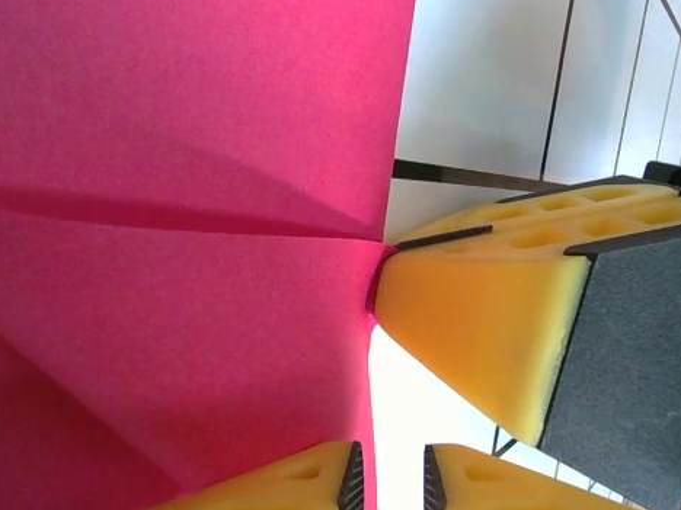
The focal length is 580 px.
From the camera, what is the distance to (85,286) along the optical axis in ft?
0.239

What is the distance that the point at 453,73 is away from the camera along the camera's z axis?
131 millimetres

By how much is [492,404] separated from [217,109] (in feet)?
0.216

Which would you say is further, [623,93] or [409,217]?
[623,93]

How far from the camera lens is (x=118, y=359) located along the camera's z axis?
0.256 ft

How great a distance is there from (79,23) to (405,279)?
0.067m

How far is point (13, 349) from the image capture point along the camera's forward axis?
2.69 inches

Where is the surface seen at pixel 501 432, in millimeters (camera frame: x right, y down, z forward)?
(59, 65, 206)

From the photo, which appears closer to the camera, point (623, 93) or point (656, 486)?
point (656, 486)

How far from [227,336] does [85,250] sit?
27mm

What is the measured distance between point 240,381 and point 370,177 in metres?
0.045

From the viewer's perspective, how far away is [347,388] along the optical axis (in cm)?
11.6

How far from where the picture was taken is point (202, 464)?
0.094m

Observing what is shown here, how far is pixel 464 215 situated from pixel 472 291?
33 mm

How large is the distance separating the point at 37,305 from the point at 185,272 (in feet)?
0.066

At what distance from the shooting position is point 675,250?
0.089 m

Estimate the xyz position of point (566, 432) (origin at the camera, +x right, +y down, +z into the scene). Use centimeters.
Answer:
(3.9, 3.1, 9.6)

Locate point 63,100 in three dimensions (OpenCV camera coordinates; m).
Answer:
(-0.031, -0.017, 0.067)

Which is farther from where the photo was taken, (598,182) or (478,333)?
(598,182)

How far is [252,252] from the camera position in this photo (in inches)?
3.65

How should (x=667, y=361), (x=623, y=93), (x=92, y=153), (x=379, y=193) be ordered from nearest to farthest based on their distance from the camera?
1. (x=92, y=153)
2. (x=667, y=361)
3. (x=379, y=193)
4. (x=623, y=93)

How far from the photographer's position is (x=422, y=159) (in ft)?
0.420

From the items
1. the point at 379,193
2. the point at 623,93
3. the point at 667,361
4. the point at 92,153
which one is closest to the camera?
the point at 92,153
